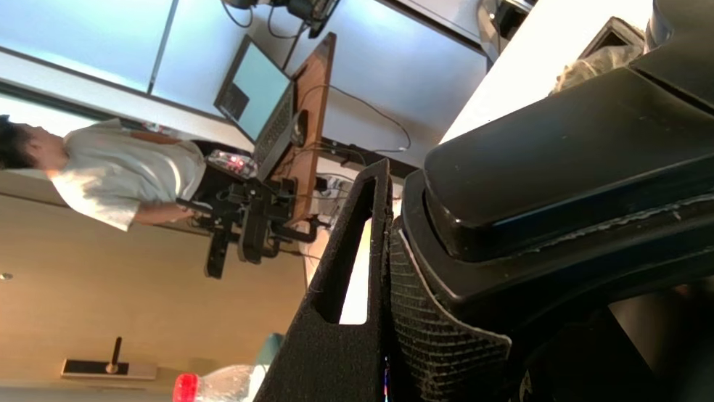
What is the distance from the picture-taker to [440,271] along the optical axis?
6.8cm

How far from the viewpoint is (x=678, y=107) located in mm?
68

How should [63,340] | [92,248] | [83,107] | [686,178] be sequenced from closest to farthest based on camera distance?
[686,178] → [83,107] → [63,340] → [92,248]

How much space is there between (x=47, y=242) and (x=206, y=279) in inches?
31.22

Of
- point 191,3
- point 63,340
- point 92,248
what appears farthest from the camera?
point 92,248

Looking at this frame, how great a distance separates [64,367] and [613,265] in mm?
2556

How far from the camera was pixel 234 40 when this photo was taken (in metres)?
1.547

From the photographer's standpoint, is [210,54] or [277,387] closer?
[277,387]

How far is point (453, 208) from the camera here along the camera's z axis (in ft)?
0.222

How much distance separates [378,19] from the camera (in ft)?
5.521

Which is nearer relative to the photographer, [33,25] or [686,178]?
[686,178]

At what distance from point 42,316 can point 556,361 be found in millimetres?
2662

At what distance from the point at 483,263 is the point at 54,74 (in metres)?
1.896

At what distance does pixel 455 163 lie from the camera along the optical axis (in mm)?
77

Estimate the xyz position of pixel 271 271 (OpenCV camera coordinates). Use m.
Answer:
(-0.537, 0.453, 3.066)

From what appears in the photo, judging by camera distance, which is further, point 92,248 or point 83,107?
point 92,248

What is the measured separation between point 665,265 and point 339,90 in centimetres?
186.2

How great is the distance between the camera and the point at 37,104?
5.691ft

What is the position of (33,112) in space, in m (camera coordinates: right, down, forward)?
(-1.130, -0.312, 1.755)

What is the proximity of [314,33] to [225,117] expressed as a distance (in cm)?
50.3

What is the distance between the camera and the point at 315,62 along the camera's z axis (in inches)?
53.03

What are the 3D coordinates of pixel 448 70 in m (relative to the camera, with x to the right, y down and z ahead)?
(0.369, -0.523, 1.867)

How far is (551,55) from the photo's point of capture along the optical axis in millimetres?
448
